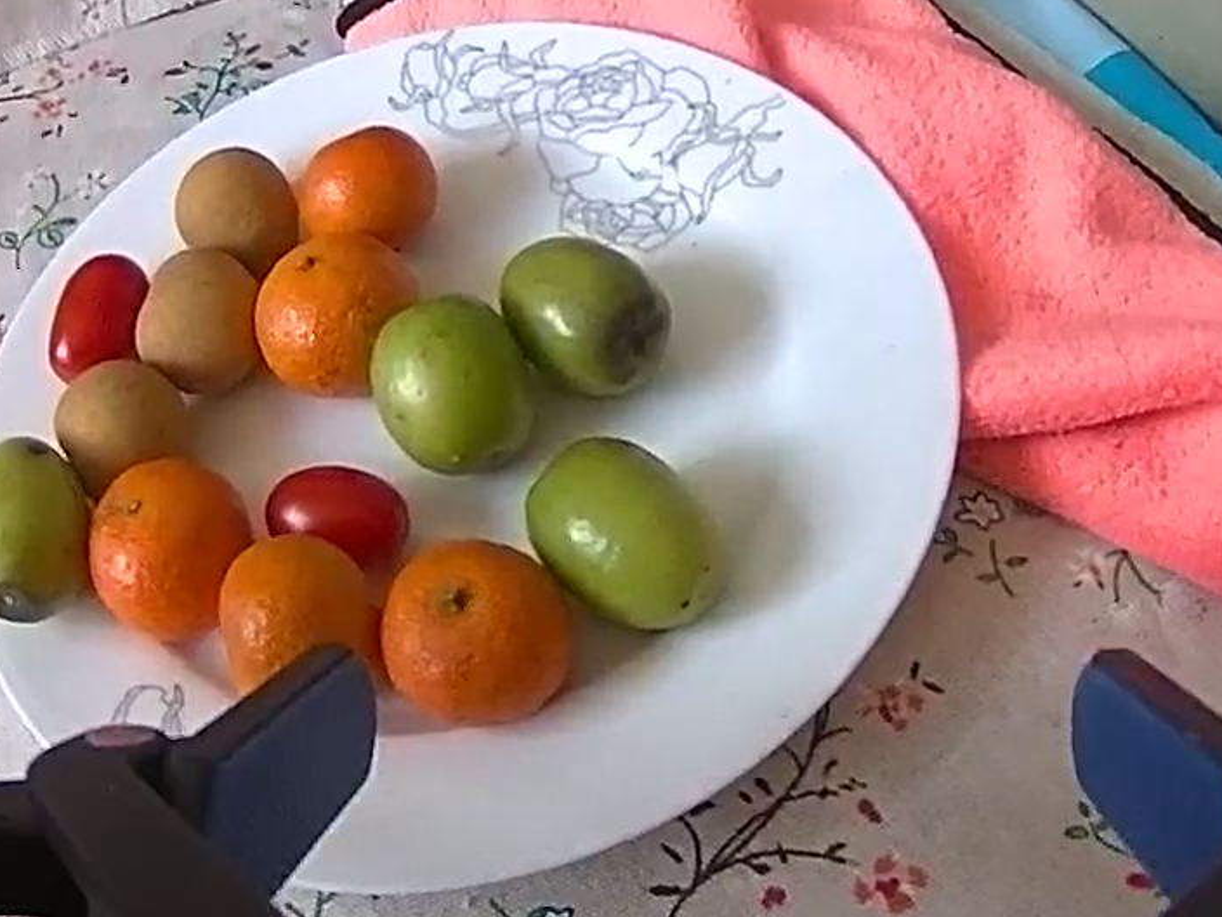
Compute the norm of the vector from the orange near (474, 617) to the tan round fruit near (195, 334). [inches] 3.7 in
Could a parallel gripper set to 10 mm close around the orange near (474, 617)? Nope
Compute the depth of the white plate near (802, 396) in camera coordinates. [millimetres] 246 mm
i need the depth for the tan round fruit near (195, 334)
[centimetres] 24.8 cm
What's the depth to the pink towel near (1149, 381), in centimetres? 22.6 cm
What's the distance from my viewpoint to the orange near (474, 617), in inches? 7.8 in
